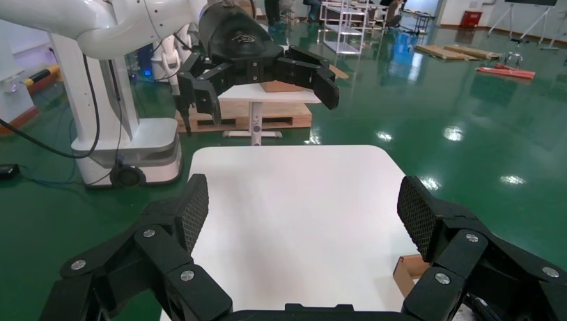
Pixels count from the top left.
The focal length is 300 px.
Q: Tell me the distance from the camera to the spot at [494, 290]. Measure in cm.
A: 9.4
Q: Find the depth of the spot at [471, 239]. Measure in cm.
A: 9.6
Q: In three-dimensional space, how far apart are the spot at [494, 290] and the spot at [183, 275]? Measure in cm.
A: 9.5
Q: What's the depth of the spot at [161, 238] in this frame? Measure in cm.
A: 9.6
